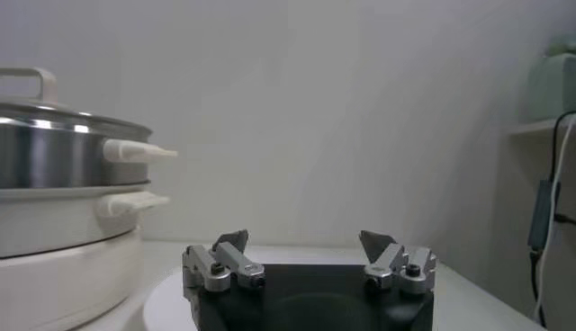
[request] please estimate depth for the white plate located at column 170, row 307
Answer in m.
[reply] Around 0.314 m.
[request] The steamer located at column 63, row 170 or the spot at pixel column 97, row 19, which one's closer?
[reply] The steamer located at column 63, row 170 is nearer the lens.
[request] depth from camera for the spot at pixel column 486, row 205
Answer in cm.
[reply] I'd say 70.8 cm.
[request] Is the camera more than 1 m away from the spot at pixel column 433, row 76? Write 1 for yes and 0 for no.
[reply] 0
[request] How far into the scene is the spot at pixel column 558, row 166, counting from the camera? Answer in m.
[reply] It's 0.518 m away.
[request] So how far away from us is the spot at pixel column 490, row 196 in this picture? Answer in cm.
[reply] It's about 70.7 cm away.
